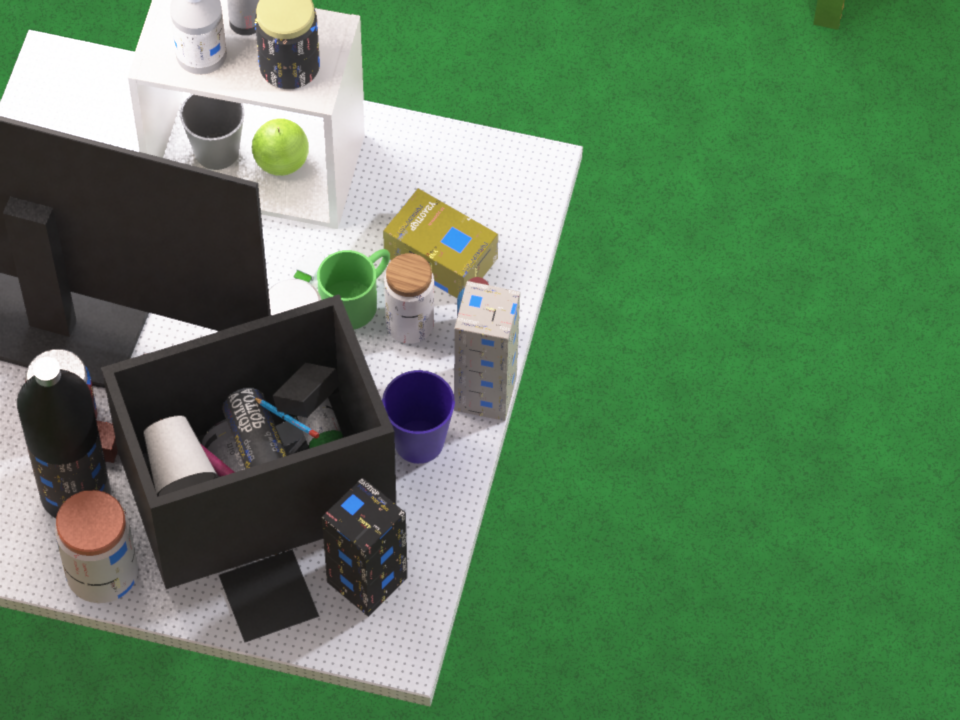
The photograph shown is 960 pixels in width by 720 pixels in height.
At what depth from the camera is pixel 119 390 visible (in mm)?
3603

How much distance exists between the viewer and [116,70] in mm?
4097

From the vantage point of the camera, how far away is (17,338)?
3.879 metres

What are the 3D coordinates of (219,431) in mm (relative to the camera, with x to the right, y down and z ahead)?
(-321, 88, 3736)

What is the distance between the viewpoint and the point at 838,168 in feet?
16.627

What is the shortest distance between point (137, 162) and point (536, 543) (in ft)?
4.593

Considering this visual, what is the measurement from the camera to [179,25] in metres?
3.694

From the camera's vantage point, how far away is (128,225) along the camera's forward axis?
364.3 cm

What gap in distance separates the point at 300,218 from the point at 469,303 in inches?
15.21

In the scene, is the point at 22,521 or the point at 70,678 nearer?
the point at 22,521

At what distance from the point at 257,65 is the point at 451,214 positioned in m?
0.328

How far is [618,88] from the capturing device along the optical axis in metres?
5.143

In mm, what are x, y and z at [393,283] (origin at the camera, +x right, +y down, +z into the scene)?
(-108, -95, 3783)

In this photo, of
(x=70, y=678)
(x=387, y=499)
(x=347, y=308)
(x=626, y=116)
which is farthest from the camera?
(x=626, y=116)

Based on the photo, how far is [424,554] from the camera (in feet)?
12.285

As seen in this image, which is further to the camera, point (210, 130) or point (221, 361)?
point (210, 130)

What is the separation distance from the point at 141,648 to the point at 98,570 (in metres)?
1.022

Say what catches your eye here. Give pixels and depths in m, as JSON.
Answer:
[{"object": "plug", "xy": [309, 265], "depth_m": 3.937}, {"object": "box", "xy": [442, 241], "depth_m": 3.894}]
